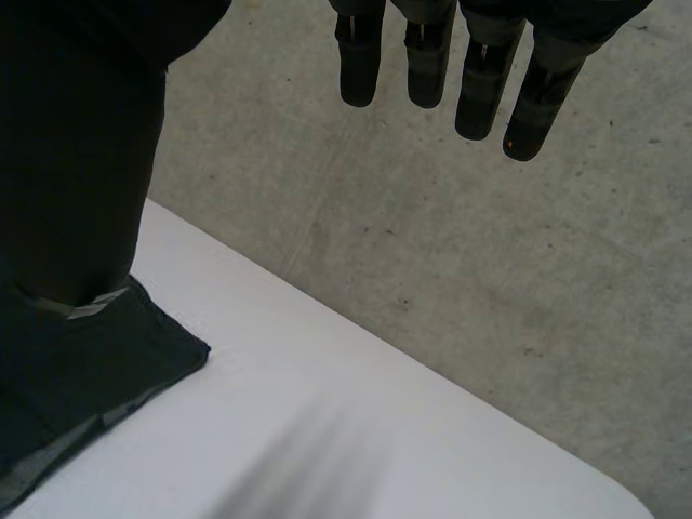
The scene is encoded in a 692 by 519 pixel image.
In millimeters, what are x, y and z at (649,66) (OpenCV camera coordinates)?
(406, -251, 558)

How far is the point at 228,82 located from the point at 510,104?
1.576 feet

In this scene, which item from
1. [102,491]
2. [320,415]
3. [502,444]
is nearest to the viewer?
[102,491]

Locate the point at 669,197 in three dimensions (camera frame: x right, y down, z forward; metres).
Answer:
(0.442, -0.079, 0.569)

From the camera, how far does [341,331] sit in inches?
26.83

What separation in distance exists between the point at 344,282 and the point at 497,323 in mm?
257

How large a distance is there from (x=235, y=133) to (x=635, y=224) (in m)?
0.653

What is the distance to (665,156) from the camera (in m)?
0.564

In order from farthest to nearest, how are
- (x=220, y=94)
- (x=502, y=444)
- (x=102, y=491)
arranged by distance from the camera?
(x=220, y=94)
(x=502, y=444)
(x=102, y=491)

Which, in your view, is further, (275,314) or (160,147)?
(160,147)

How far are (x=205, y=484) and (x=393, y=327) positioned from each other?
44.5 cm

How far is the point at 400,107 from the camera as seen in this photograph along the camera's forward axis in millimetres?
669

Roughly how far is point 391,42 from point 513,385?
0.569 meters

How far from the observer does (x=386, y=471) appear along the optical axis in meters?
0.419

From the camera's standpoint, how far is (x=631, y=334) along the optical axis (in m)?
0.604

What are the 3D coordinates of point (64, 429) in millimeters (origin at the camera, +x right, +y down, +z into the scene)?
(-206, 129, 312)

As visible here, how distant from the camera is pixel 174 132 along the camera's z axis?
0.812 meters

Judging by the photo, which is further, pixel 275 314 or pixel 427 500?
pixel 275 314

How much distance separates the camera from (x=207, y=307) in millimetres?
557

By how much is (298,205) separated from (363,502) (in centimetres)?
49.3

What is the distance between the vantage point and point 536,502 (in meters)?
0.487

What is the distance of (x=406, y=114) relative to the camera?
0.668m
